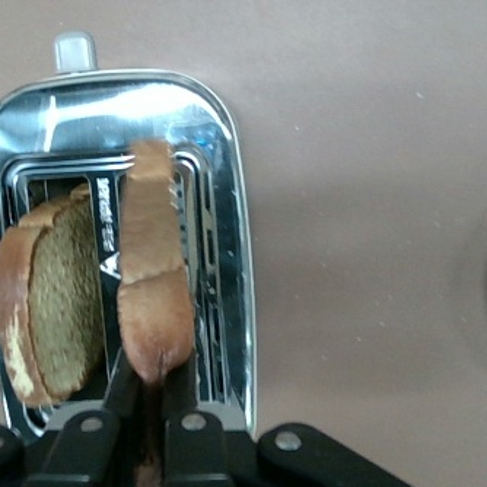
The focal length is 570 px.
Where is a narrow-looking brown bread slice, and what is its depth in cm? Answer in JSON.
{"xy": [155, 301], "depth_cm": 14.7}
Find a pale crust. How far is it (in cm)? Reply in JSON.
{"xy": [19, 242], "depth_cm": 28.6}
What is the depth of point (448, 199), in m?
0.480
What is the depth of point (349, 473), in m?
0.099
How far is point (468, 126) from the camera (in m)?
0.473
